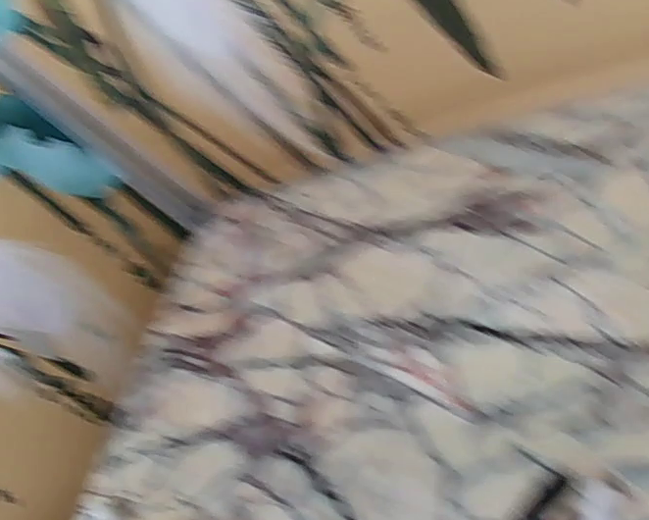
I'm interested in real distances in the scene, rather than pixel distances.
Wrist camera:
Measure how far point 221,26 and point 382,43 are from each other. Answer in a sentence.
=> The distance from point 221,26 to point 382,43 is 170 mm.
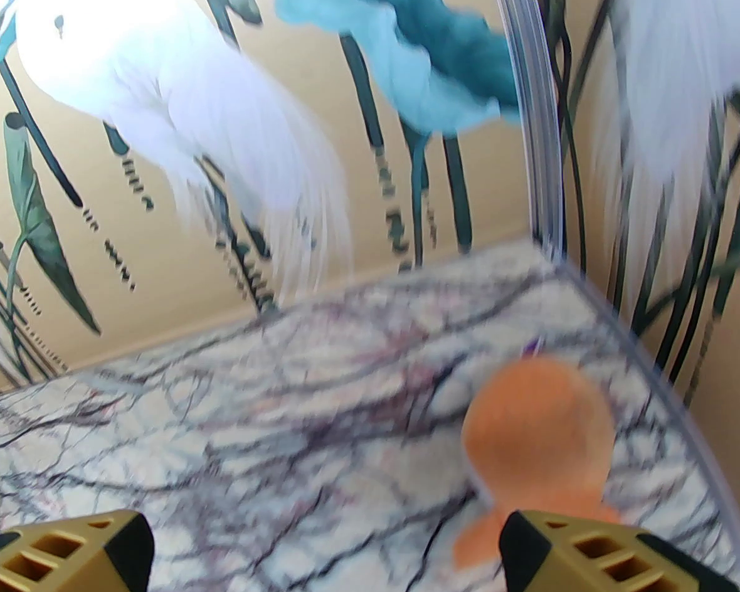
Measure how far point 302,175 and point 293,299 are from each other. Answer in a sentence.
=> The distance from point 302,175 to point 293,299 is 172 mm.
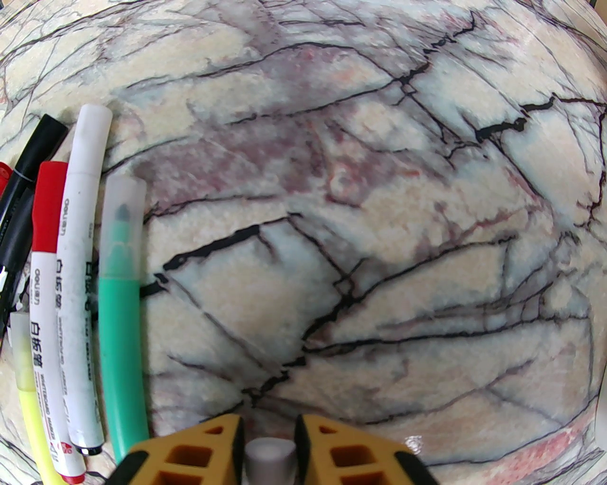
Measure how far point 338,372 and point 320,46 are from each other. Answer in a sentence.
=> The distance from point 338,372 to point 320,46 is 124 mm.
